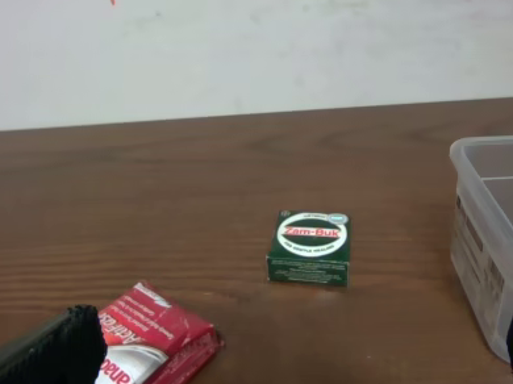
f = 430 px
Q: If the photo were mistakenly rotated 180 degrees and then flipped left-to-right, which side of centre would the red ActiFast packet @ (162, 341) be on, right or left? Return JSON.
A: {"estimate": "left"}
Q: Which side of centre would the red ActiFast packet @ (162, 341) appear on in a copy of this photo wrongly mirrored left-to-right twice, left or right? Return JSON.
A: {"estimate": "left"}
